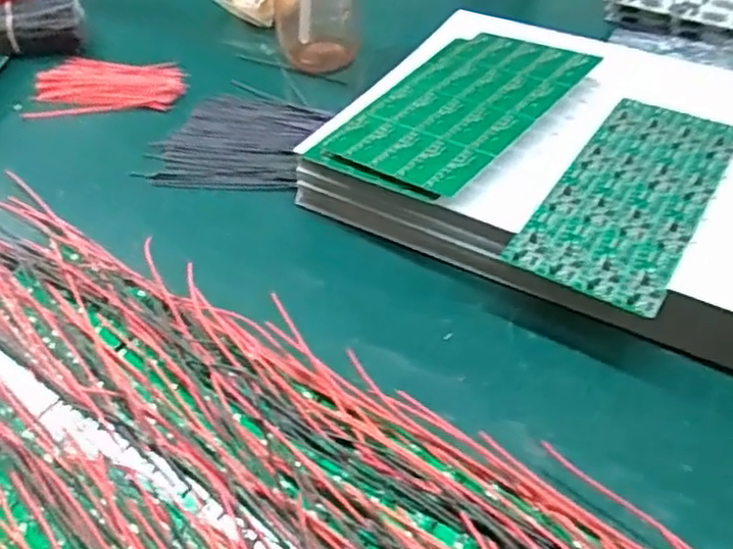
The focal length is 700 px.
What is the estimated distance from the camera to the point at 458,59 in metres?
0.507

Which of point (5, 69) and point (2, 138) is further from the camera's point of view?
point (5, 69)

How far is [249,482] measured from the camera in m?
0.322

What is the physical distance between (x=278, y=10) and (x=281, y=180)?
230 mm

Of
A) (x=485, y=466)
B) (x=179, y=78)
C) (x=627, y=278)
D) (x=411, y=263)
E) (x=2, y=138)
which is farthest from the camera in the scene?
(x=179, y=78)

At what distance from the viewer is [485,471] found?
318 millimetres

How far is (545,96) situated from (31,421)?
0.357 meters

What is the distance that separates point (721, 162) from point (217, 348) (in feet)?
1.031

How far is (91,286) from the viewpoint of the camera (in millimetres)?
404

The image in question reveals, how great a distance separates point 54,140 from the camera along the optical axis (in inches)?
20.90

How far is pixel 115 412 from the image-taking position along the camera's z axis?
13.64 inches

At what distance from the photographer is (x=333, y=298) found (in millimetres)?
407

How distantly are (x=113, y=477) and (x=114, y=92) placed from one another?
36.1 centimetres

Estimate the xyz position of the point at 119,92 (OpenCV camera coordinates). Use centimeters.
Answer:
(-20.6, -15.2, 56.9)

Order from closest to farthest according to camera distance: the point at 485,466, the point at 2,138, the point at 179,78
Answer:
the point at 485,466, the point at 2,138, the point at 179,78

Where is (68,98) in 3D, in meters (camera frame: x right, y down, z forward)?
(-0.248, -0.147, 0.569)

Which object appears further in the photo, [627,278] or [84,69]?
[84,69]

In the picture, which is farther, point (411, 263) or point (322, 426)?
point (411, 263)

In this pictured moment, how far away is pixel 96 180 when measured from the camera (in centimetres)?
49.3

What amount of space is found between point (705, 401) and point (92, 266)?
344 millimetres

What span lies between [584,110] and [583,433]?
238 millimetres

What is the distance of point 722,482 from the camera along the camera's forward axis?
323mm

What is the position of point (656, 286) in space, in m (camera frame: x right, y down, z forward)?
(0.144, 0.006, 0.352)
